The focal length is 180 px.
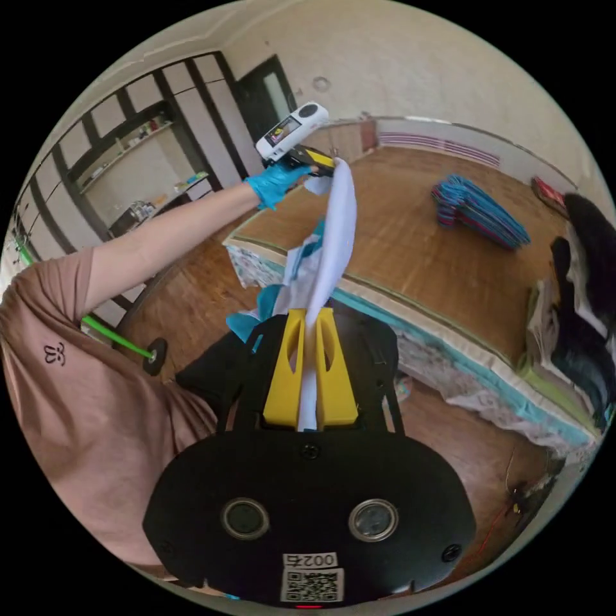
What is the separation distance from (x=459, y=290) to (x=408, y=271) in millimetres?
156

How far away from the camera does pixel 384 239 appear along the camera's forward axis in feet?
1.798

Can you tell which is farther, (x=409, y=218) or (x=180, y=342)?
(x=180, y=342)

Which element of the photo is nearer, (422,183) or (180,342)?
(422,183)

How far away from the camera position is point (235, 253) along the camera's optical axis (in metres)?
0.867

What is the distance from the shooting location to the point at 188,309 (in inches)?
64.62

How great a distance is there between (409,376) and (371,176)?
121.2cm

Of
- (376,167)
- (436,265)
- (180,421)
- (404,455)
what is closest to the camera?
(404,455)

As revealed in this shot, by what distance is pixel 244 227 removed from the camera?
0.894 metres

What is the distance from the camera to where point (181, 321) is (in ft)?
5.189

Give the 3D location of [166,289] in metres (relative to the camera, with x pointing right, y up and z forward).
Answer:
(-2.095, 0.343, 2.135)

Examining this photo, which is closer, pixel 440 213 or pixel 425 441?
pixel 440 213

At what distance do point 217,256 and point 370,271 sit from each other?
213.2 cm

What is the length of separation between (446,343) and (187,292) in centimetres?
232.1

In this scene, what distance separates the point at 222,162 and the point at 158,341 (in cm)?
288.3

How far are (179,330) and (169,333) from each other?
0.180m

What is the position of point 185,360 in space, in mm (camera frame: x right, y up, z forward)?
(-1051, -407, 1275)

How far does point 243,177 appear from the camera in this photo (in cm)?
254.3

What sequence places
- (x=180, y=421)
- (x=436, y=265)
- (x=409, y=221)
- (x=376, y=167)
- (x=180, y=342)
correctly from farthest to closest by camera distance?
(x=180, y=342) > (x=376, y=167) > (x=409, y=221) > (x=436, y=265) > (x=180, y=421)

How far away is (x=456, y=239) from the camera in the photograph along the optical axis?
47.7 centimetres

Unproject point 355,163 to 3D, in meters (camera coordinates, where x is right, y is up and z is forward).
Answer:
(0.385, 1.257, 1.188)

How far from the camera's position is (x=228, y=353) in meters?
0.359

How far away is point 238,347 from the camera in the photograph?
1.217 ft
